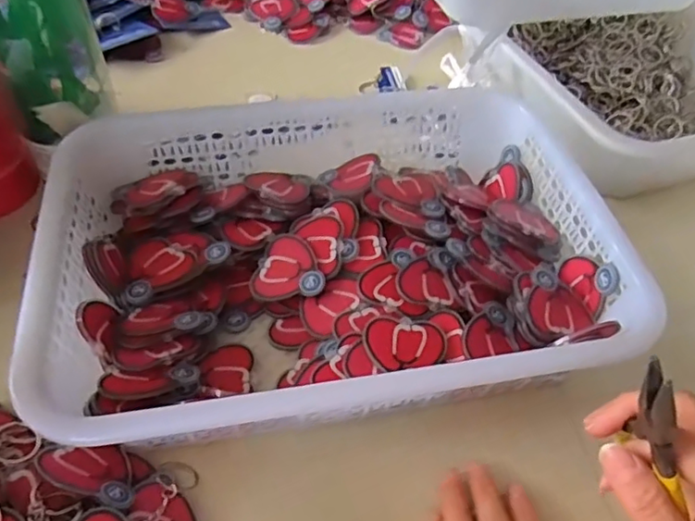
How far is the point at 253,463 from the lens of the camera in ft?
1.144

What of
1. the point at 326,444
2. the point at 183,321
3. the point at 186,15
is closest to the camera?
the point at 326,444

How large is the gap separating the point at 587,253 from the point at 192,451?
283 millimetres

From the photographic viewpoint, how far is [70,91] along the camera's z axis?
44.3 centimetres

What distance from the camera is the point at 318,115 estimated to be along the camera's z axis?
0.516 meters

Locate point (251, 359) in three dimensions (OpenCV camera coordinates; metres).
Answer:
(-0.064, 0.067, 0.396)

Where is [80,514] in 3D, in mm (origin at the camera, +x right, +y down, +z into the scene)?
(-137, 130, 300)

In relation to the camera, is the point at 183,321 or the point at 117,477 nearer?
the point at 117,477

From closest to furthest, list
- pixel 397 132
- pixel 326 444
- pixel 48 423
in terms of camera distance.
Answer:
pixel 48 423 → pixel 326 444 → pixel 397 132

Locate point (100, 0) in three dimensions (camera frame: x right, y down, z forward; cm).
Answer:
(-26.9, -28.2, 68.2)

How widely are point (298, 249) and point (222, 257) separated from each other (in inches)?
2.11

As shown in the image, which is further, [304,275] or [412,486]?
[304,275]

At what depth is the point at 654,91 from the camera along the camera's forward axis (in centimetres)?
58.5

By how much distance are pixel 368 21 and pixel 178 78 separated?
9.17 inches

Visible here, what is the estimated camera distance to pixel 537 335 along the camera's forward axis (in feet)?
1.159

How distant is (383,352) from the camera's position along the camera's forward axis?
1.204 ft

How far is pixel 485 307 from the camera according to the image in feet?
1.261

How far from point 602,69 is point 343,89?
10.47 inches

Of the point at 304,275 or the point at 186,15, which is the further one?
the point at 186,15

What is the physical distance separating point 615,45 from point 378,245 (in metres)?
0.373

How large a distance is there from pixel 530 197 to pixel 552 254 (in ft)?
0.205

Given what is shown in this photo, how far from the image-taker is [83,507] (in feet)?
0.992

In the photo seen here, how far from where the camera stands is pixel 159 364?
366mm
